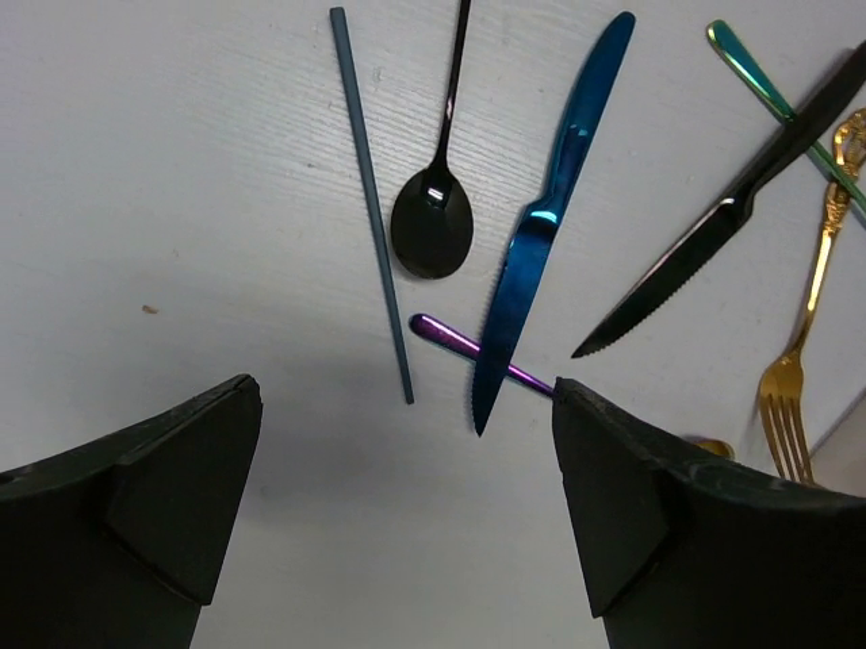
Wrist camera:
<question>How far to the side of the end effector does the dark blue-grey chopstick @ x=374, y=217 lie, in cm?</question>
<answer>left 2</answer>
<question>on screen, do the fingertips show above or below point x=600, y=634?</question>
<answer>above</answer>
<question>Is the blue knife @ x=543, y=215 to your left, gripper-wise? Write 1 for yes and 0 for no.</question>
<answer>0</answer>
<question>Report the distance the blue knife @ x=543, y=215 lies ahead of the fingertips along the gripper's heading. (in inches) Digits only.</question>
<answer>5</answer>
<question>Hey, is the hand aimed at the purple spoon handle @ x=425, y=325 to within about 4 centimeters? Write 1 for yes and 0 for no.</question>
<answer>0</answer>
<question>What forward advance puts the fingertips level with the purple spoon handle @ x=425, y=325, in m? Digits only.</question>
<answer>0.09</answer>
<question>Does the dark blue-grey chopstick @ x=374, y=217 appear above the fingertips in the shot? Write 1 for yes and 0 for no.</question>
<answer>1</answer>
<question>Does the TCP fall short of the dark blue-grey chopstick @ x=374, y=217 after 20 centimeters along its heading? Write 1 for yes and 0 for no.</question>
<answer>0</answer>
